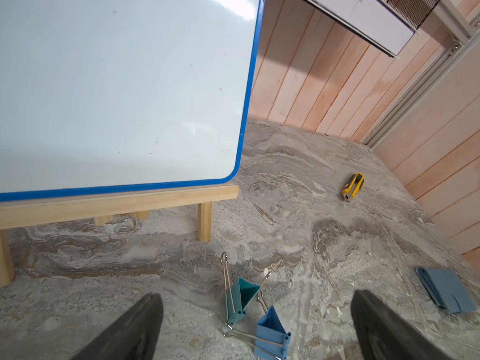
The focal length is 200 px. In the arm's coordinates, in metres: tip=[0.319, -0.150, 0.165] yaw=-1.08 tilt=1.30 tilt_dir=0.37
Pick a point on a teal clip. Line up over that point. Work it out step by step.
Teal clip: at (242, 296)
Where the gripper would land: (195, 353)
Gap right in the image ≈ 0.033 m
Gap up in the image ≈ 0.040 m
Image right, in the arm's axes = (cos(yaw), sin(yaw)) = (cos(-1.08), sin(-1.08)) = (0.471, -0.882)
Image up, in the arm's axes = (-sin(yaw), cos(yaw)) = (0.882, 0.471)
Move = gap right × image right + gap up × image up = 0.033 × (0.471, -0.882) + 0.040 × (0.882, 0.471) = (0.051, -0.010) m
Target = tip + move = (0.319, -0.150) + (0.051, -0.010) = (0.370, -0.160) m
Length of the move = √(0.051² + (-0.010)²) = 0.052 m
Lined up before moving (within 0.02 m)? 0.052 ≥ 0.02, so no
